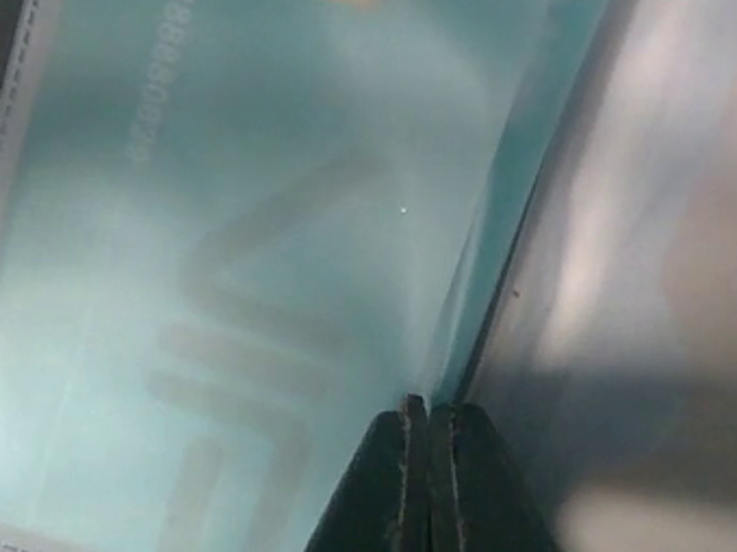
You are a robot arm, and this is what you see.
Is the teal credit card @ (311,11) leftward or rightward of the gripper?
Left!
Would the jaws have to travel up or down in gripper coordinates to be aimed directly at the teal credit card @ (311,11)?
Up
